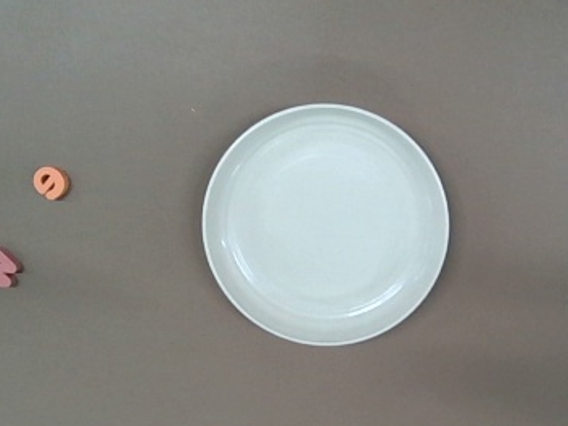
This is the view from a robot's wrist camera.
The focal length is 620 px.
Depth reading at the point at (90, 229), in inches? Answer in JSON. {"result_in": 21.7}
What is the distance between the camera and the point at (284, 315), in inches? Answer in JSON. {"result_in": 20.9}
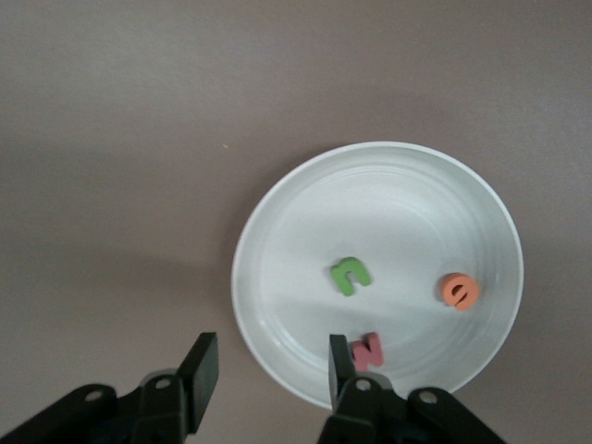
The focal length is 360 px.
Depth reading at the beige plate seen at (370, 204), in inches? Answer in JSON. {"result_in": 9.9}
What is the distance between the camera and the point at (419, 391), in inches? Answer in JSON. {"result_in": 4.3}
